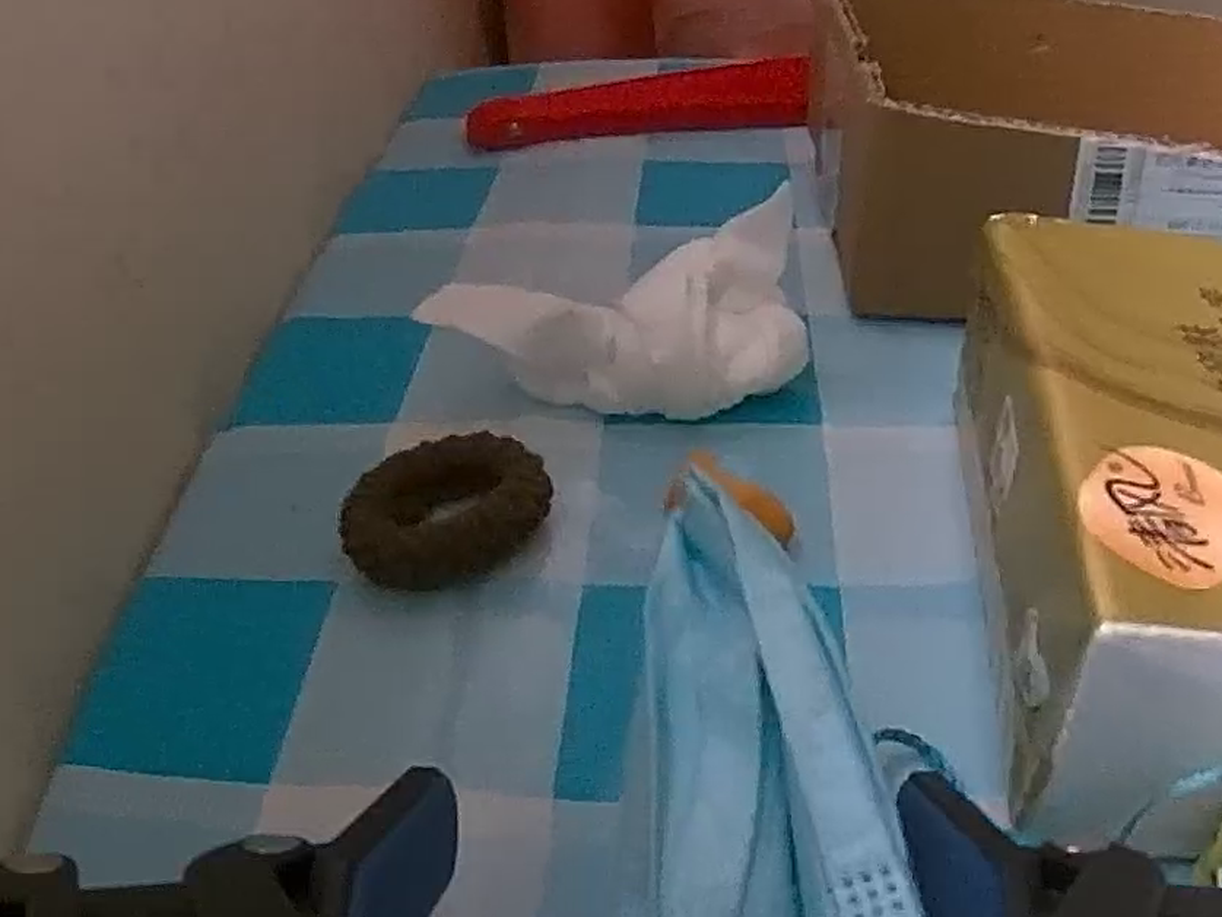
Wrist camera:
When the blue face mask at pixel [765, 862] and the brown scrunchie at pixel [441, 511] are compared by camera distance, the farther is the brown scrunchie.
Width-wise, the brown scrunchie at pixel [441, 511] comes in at 4.7 cm.
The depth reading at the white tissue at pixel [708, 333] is 25.8 cm.
